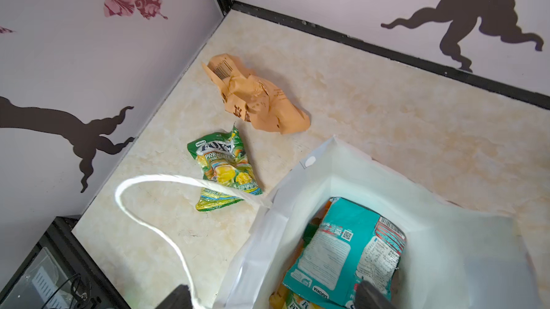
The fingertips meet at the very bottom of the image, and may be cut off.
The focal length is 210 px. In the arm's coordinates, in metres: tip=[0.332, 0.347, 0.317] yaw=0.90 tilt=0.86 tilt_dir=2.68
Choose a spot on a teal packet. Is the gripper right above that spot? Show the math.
Teal packet: pixel (343, 253)
Spot straight below the gripper: (305, 270)
Offset right in the picture: about 0.050 m
Offset up in the picture: about 0.019 m
Picture right, in the arm's axes = (cos(yaw), sin(yaw)) = (cos(0.90), sin(0.90)) = (0.622, 0.783)
Picture up, in the arm's axes = (-sin(yaw), cos(yaw)) = (-0.783, 0.622)
Move = offset right * picture right + offset up * picture up = 0.050 * (0.622, 0.783) + 0.019 * (-0.783, 0.622) = (0.016, 0.051) m
Goal = tip + move = (0.332, 0.347) + (0.016, 0.051) = (0.348, 0.398) m
Distance to move = sqrt(0.016^2 + 0.051^2) = 0.053 m
Lined up (within 0.02 m)? 0.053 >= 0.02, so no
